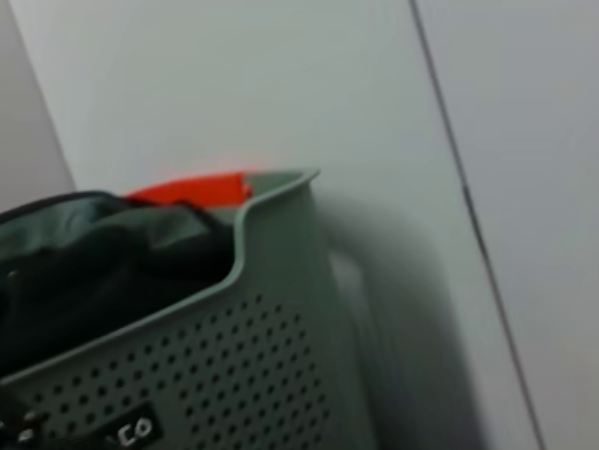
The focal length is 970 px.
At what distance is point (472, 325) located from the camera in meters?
0.605

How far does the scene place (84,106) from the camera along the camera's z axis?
2.628ft

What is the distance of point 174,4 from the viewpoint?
0.682 meters

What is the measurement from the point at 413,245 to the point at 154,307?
0.184m

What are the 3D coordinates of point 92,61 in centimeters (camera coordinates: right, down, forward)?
(-16.6, -13.1, 77.1)

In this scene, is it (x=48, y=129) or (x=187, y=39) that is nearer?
(x=187, y=39)

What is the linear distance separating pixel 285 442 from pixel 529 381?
5.98 inches

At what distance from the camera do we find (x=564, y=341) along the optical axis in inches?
22.16

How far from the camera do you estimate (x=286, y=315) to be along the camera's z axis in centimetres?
55.7

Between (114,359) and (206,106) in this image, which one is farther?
(206,106)

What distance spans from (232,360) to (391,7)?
0.219m

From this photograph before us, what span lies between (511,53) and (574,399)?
206 mm

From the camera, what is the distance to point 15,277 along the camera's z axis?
512 mm

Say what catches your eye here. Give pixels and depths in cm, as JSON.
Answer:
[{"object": "box", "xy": [214, 370], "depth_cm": 52.8}]

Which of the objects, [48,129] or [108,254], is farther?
[48,129]

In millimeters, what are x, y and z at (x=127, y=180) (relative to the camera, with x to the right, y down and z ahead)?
(-143, -37, 803)

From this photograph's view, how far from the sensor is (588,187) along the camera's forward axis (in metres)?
0.512

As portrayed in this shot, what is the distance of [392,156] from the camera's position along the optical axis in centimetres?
59.7
